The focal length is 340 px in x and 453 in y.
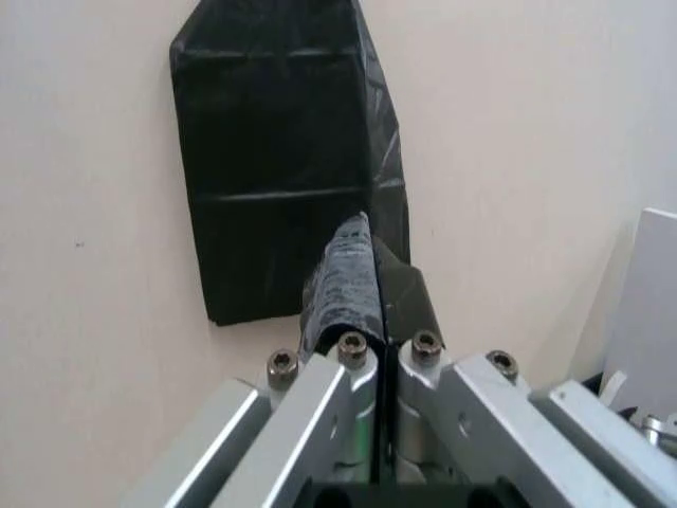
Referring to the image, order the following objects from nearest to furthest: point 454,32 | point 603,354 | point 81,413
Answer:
1. point 81,413
2. point 454,32
3. point 603,354

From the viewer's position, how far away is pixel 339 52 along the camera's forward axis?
41.0 centimetres

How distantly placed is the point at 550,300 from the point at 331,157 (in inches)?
24.30

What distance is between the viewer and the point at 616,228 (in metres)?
0.805

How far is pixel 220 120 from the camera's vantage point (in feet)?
1.263

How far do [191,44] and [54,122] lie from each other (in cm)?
15.1

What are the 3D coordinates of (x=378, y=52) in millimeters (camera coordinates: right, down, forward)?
(57, -211, 467)

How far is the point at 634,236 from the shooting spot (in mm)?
841

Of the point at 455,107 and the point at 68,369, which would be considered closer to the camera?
the point at 68,369

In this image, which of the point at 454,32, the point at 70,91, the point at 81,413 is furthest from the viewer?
the point at 454,32

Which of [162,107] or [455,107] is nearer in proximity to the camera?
[162,107]

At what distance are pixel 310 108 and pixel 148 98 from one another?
18.1 centimetres

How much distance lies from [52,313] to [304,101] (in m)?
0.342

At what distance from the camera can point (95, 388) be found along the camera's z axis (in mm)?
421

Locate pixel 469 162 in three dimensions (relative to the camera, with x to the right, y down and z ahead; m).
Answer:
(0.224, -0.121, 0.578)

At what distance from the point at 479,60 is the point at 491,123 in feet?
0.272

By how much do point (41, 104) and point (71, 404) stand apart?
26.3 centimetres

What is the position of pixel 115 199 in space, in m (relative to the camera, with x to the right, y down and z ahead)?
(-0.251, -0.049, 0.384)

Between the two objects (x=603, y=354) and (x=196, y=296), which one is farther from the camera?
(x=603, y=354)

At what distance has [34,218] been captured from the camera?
1.172 feet

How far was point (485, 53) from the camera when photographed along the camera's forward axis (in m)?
0.538

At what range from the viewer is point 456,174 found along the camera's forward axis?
573 mm

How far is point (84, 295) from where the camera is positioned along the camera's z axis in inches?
15.44
